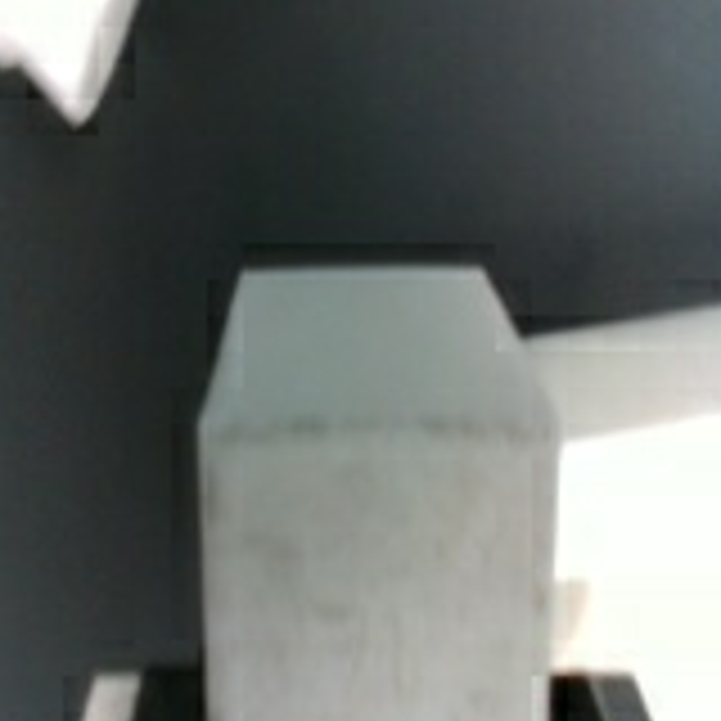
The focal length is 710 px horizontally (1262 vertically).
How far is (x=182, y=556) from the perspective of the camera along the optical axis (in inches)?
5.62

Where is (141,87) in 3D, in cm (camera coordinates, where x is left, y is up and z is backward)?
(4.0, 2.8, -12.8)

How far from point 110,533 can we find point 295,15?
0.224ft

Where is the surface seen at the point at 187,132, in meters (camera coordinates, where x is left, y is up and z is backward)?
(0.032, 0.024, -0.129)

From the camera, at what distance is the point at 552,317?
0.139 m

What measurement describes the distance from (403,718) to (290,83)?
0.080 meters

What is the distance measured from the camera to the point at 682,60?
13.2cm

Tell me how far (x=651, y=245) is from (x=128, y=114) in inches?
3.87

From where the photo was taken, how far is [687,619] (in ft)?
0.492

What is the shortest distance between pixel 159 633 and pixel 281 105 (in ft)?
0.216

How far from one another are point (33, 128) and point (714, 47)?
0.406 ft

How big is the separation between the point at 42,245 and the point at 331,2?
2.35 inches

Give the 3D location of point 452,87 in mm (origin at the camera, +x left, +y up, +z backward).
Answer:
(-17, 28, -131)

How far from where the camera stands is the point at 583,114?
13.3 cm

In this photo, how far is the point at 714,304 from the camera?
0.458 ft

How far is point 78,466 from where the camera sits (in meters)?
0.139

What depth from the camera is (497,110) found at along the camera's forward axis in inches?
5.20

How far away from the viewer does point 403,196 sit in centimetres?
13.4
